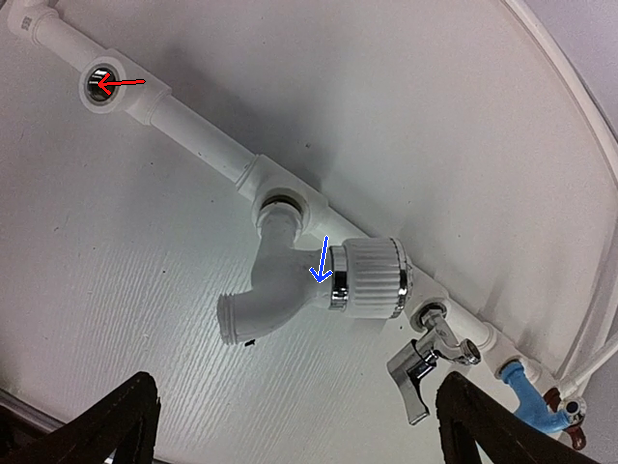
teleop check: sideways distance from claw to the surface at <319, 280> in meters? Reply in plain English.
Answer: Best guess: 0.007 m to the right.
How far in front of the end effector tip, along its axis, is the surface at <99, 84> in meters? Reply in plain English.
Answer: Around 0.130 m to go.
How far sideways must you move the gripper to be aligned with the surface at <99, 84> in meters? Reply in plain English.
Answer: Something like 0.129 m to the left.
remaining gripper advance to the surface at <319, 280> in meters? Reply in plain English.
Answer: 0.051 m.
